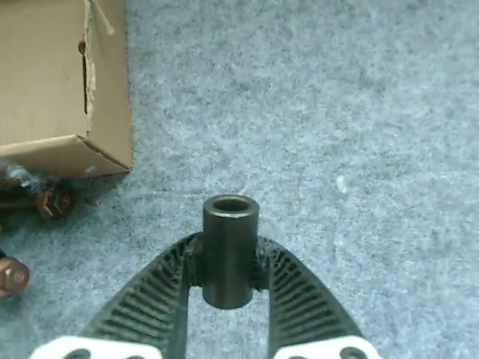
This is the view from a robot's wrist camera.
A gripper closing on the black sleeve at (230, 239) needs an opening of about 1.7 centimeters.
